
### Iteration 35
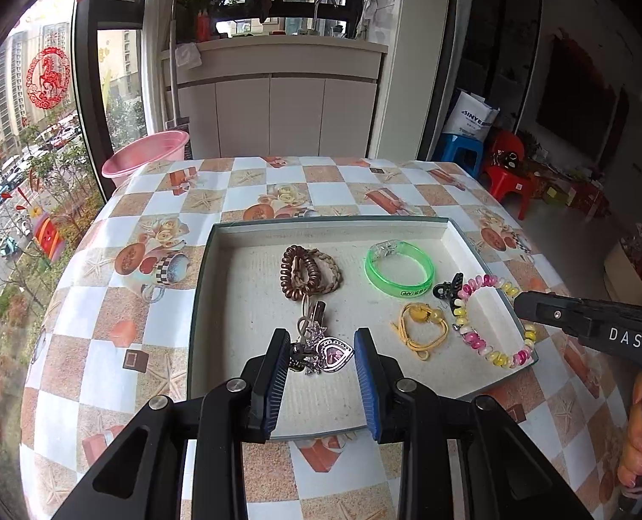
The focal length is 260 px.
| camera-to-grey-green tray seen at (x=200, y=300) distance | 197 mm |
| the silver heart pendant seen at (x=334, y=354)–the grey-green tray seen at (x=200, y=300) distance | 121 mm |

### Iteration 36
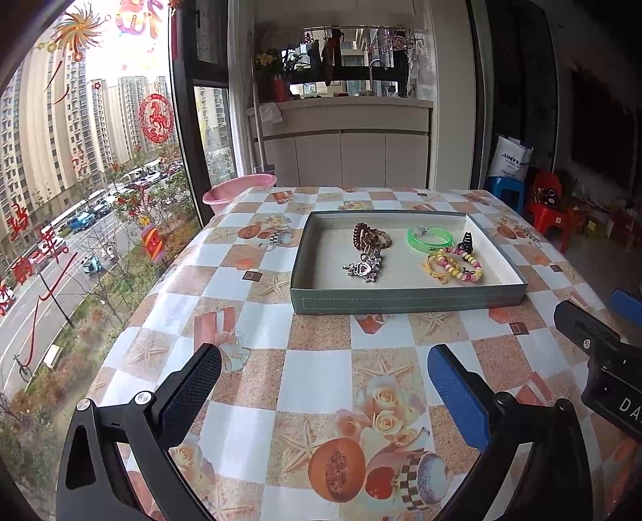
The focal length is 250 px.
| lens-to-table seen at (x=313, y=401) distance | 187 mm |
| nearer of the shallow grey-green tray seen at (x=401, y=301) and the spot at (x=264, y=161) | the shallow grey-green tray seen at (x=401, y=301) |
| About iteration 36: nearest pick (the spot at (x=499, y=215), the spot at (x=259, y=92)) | the spot at (x=499, y=215) |
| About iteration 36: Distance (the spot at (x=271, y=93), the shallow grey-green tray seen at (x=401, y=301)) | 1677 mm |
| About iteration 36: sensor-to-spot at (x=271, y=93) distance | 1299 mm |
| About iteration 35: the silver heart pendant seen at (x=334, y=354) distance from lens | 143 mm |
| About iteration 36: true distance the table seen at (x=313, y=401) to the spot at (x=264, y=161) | 1528 mm |
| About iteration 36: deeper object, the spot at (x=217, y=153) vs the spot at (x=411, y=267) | the spot at (x=217, y=153) |
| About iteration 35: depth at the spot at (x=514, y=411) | 164 mm |
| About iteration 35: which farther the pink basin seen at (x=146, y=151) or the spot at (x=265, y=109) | the spot at (x=265, y=109) |
